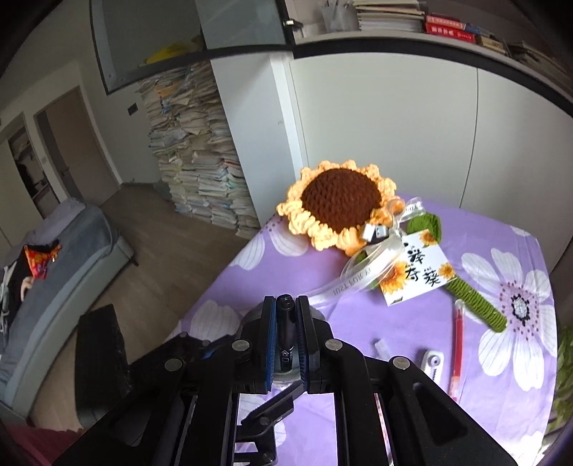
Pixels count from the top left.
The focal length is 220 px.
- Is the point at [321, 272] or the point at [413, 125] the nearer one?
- The point at [321, 272]
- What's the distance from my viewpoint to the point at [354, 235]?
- Approx. 306 mm
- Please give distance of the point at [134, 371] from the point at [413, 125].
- Approx. 693 mm
